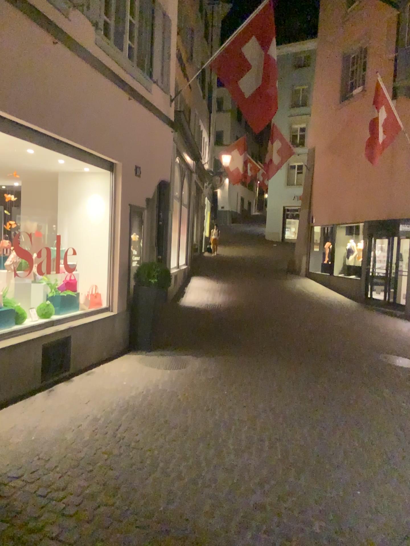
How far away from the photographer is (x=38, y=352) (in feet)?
15.4

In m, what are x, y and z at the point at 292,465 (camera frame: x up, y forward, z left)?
(-1.64, 3.77, -0.73)

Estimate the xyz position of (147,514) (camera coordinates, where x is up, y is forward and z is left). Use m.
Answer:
(-1.51, 2.78, 0.35)

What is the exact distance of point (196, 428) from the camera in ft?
13.8

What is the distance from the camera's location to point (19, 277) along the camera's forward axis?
4.71 meters

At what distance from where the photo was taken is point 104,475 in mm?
3160

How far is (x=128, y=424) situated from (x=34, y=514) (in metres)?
1.53

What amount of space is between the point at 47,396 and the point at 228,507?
2.27m

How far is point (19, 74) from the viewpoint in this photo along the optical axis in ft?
13.7

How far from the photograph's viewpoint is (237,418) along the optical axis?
4.57 m

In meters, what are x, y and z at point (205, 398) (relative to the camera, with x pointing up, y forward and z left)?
(-1.45, 5.00, -0.01)

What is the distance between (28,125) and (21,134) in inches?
4.0

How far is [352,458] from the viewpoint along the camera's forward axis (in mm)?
4129

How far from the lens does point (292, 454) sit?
397 cm

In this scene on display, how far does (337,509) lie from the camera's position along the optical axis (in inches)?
127
